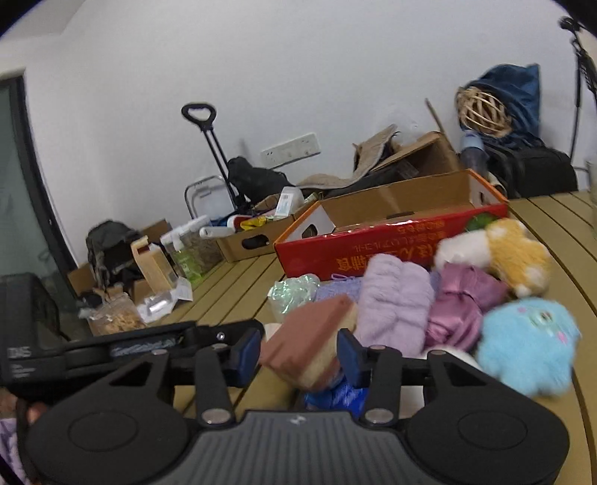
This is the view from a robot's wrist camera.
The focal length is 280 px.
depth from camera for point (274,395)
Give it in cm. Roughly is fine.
about 24 cm
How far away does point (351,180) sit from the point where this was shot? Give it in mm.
about 620 mm
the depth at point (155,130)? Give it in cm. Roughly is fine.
about 123 cm
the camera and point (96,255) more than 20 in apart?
yep
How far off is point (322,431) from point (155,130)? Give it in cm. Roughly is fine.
about 162 cm
